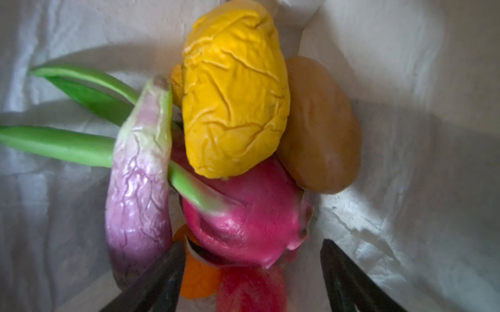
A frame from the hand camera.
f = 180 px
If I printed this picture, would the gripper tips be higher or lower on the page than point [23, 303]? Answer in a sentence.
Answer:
The gripper tips are higher in the picture.
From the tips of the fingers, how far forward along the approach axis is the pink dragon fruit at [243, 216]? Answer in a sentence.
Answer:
The axial distance from the jaws to the pink dragon fruit at [243, 216] is 14 mm.
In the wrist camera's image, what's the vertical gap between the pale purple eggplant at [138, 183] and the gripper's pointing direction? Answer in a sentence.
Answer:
The TCP, moving up or down in the tool frame to center on the pale purple eggplant at [138, 183], needs to go 38 mm up.
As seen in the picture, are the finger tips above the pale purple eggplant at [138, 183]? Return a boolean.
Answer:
False.
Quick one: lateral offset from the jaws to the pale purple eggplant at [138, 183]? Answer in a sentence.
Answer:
Laterally, the pale purple eggplant at [138, 183] lies away from the gripper tips by 52 mm to the left.
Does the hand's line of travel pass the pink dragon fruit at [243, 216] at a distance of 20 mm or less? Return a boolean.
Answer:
True
